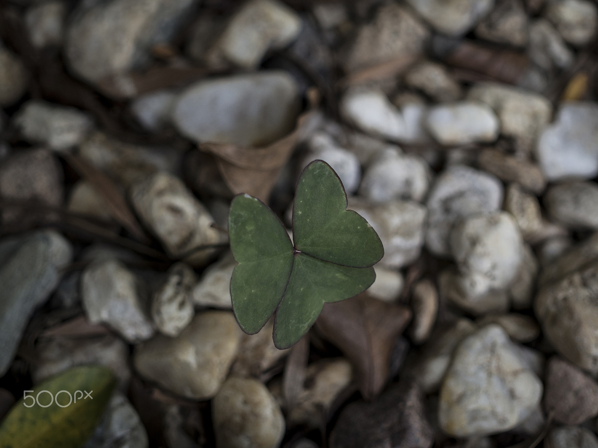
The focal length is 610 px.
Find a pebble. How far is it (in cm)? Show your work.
Position in the image: (239, 109)
Endpoints: (172, 118), (298, 102)
Size in the image = √((298 - 172)² + (118 - 102)²) = 127 px
Physical size ≈ 4.5 cm
Distance from the camera = focal length · physical size / size in the image = 610 · 4.5 / 127 = 21.6 cm
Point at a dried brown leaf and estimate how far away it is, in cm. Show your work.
Position in the image: (365, 336)
Endpoints: (351, 298), (383, 386)
Size in the image = √((383 - 351)² + (386 - 298)²) = 94 px
Physical size ≈ 2.8 cm
Distance from the camera = focal length · physical size / size in the image = 610 · 2.8 / 94 = 18.2 cm
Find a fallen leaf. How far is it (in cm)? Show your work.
Position in the image: (258, 161)
Endpoints: (223, 178), (311, 128)
Size in the image = √((311 - 223)² + (178 - 128)²) = 101 px
Physical size ≈ 3.1 cm
Distance from the camera = focal length · physical size / size in the image = 610 · 3.1 / 101 = 18.7 cm
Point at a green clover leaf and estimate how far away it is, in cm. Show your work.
Position in the image: (300, 264)
Endpoints: (244, 330), (345, 194)
Size in the image = √((345 - 244)² + (330 - 194)²) = 169 px
Physical size ≈ 4.1 cm
Distance from the camera = focal length · physical size / size in the image = 610 · 4.1 / 169 = 14.8 cm
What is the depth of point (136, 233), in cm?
20.4
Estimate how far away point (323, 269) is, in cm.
15.2
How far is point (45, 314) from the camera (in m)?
0.197
